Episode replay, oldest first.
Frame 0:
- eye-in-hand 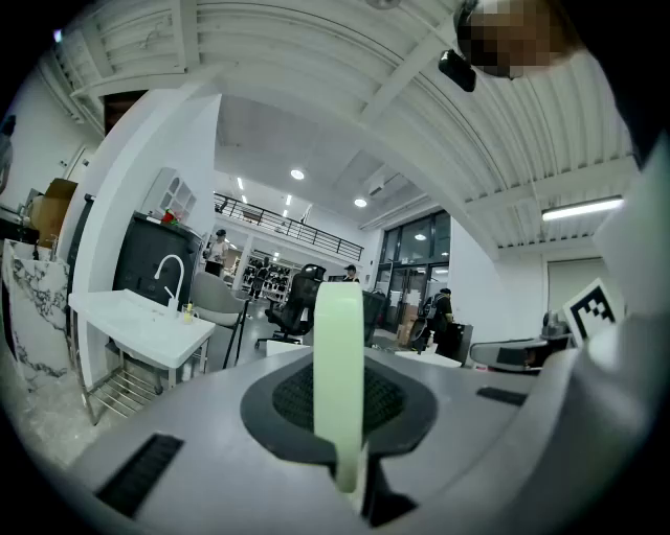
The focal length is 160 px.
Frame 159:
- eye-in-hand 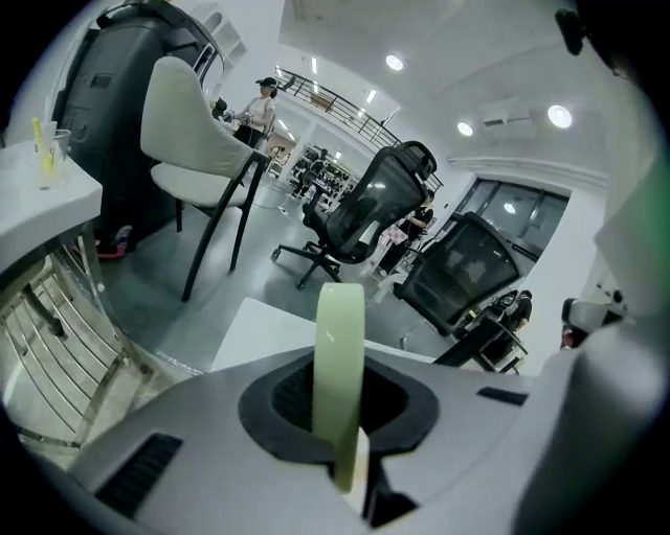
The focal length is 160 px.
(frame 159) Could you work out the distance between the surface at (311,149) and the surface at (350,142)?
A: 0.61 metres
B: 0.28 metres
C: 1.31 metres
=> C
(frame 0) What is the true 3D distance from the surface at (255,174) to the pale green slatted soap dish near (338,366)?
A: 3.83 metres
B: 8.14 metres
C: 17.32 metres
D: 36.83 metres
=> B
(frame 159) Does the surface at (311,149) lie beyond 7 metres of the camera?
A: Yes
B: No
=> B
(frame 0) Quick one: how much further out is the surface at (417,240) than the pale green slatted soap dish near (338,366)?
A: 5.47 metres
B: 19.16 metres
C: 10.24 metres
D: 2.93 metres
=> A
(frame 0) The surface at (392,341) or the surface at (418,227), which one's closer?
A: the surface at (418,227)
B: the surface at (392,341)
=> B
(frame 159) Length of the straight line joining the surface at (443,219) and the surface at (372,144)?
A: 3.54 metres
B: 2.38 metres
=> A
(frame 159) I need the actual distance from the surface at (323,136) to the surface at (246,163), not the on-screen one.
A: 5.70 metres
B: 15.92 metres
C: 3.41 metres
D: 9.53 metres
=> A
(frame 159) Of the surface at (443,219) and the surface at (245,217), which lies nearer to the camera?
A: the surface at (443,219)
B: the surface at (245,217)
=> B
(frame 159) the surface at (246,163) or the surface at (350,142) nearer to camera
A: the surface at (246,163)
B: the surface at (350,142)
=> A
